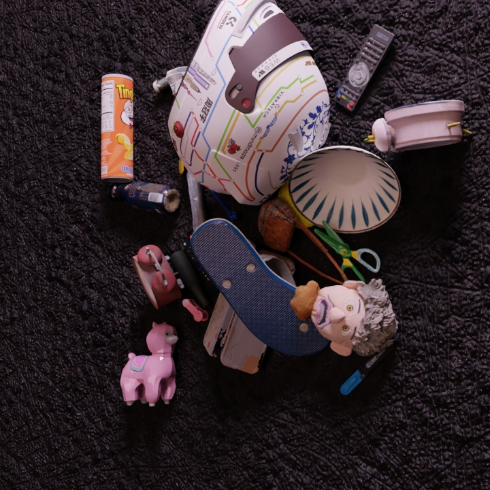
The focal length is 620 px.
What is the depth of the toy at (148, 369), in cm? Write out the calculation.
Edges: (153, 322), (153, 406)
Actual size across the line of sight ≈ 16.3 cm
Apparent size = 406 - 322 = 84 px
Depth = focal length * actual size / apparent size = 620 * 16.3 / 84 = 120.3 cm
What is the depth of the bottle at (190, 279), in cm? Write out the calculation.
Edges: (174, 251), (206, 309)
Actual size across the line of sight ≈ 12.5 cm
Apparent size = sqrt((206 - 174)^2 + (309 - 251)^2) = 66 px
Depth = focal length * actual size / apparent size = 620 * 12.5 / 66 = 117.4 cm
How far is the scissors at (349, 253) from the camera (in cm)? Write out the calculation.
Edges: (313, 230), (379, 270)
Actual size across the line of sight ≈ 12.7 cm
Apparent size = sqrt((379 - 313)^2 + (270 - 230)^2) = 77 px
Depth = focal length * actual size / apparent size = 620 * 12.7 / 77 = 102.3 cm
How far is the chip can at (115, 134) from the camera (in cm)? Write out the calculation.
Edges: (117, 74), (117, 182)
Actual size across the line of sight ≈ 22.1 cm
Apparent size = 182 - 74 = 108 px
Depth = focal length * actual size / apparent size = 620 * 22.1 / 108 = 126.9 cm
